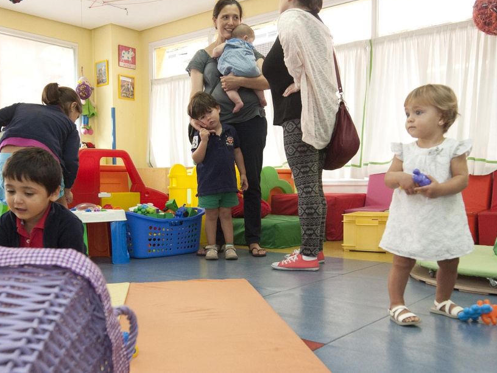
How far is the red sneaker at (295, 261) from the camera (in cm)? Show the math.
Edges: (271, 264), (320, 265)
True size across the line of sight ≈ 27.0 cm
Size in pixels = √((320 − 271)² + (265 − 264)²) = 49 px
Focal length ≈ 470 px
Distance = focal length × true size ÷ size in pixels = 470 × 27.0 ÷ 49 = 259.0 cm
